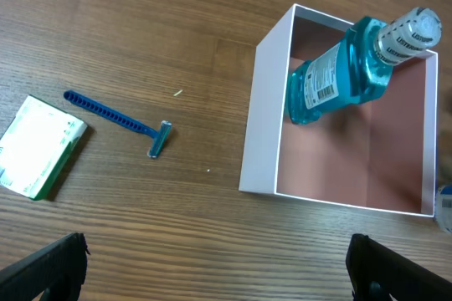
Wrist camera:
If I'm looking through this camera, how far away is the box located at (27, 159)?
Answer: 0.251 m
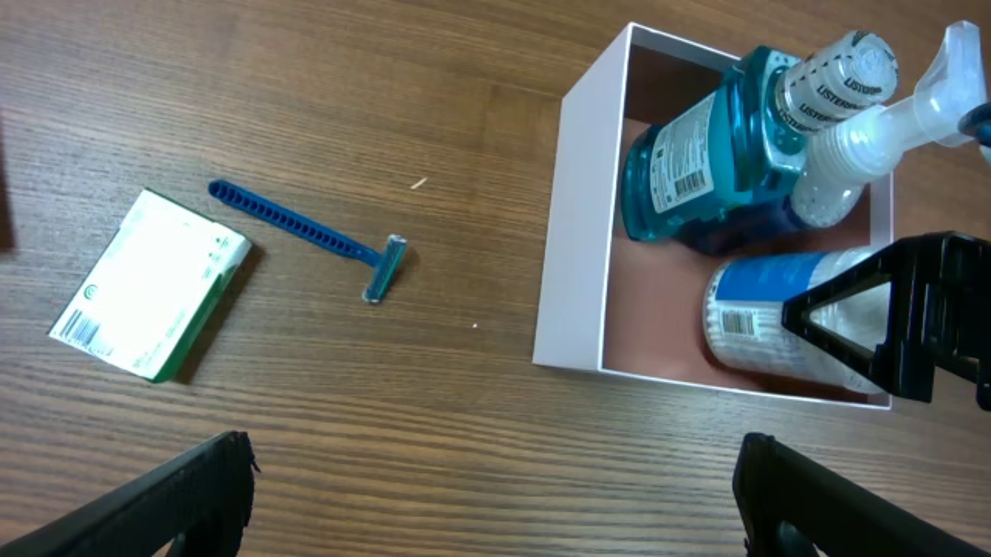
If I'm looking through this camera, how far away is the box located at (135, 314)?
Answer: 0.251 m
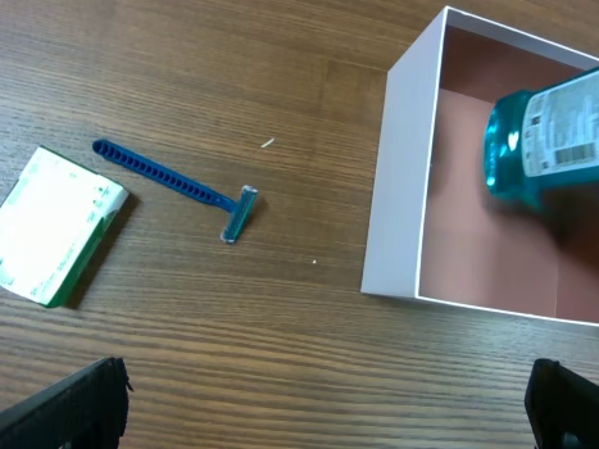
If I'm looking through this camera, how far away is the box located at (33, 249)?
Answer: 0.251 m
